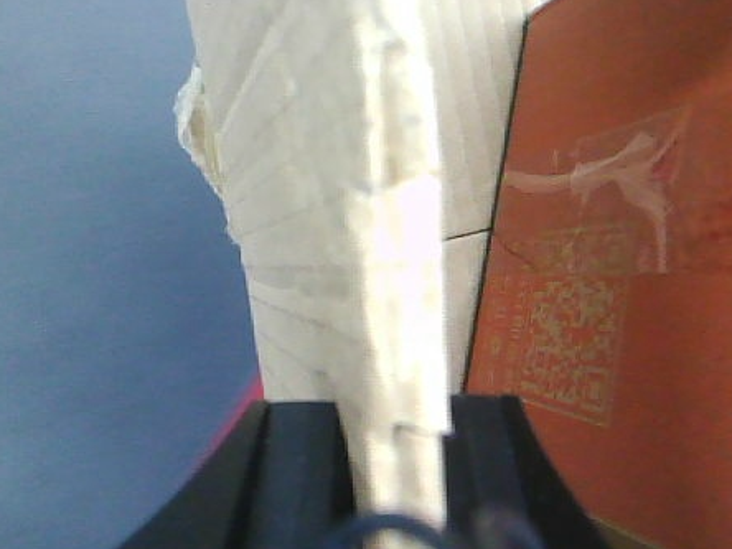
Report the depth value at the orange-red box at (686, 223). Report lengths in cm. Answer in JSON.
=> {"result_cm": 20.6}
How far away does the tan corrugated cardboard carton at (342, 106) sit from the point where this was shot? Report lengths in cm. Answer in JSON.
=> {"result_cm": 8.9}
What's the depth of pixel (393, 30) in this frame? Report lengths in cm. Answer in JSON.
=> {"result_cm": 8.1}
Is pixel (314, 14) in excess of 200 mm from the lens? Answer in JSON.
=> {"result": false}
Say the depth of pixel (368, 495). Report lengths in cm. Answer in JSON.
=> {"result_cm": 8.9}
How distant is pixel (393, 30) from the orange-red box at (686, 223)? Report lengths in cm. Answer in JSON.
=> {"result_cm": 14.8}
